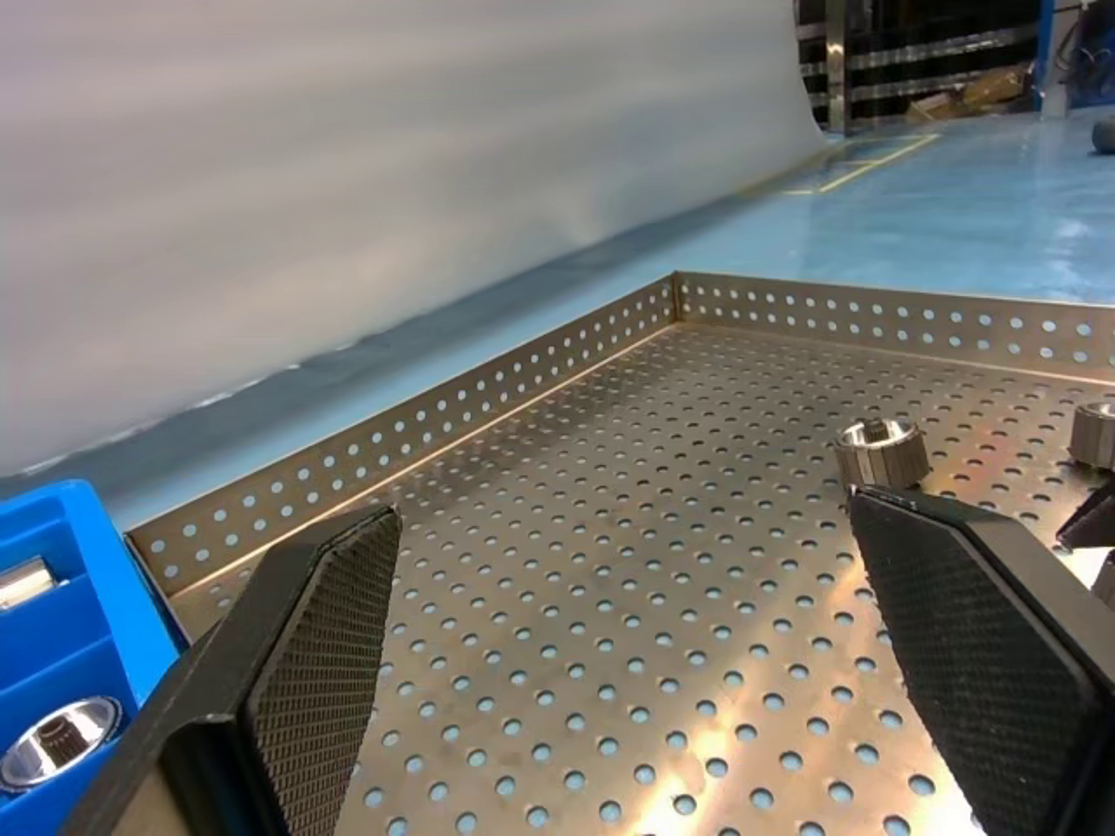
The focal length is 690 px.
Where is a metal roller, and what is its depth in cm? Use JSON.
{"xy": [880, 451], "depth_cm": 29.1}
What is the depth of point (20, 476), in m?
0.460
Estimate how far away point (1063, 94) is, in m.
1.066
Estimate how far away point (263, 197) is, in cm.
52.4
